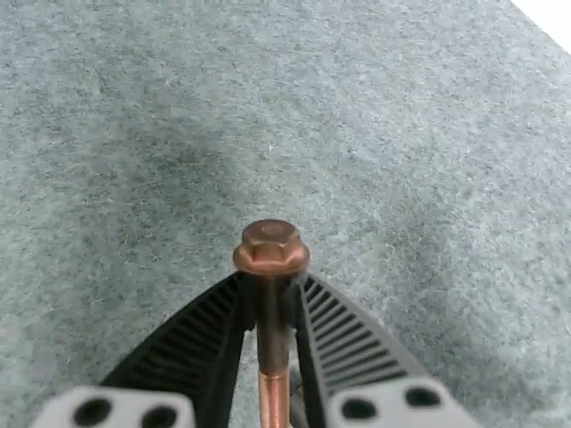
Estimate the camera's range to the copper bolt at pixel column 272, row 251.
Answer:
~120mm
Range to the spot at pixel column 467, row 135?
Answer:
~317mm
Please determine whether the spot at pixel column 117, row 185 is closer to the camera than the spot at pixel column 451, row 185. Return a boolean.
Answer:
true
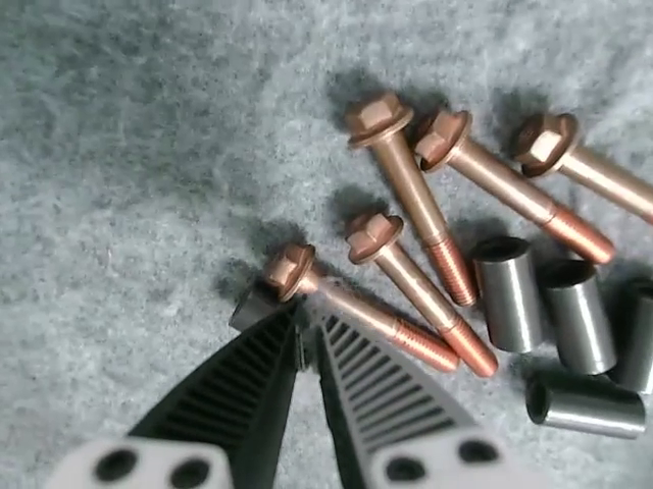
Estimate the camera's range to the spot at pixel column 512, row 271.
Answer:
~139mm
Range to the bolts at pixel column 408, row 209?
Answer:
~143mm
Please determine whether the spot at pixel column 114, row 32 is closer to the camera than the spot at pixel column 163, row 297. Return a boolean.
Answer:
true
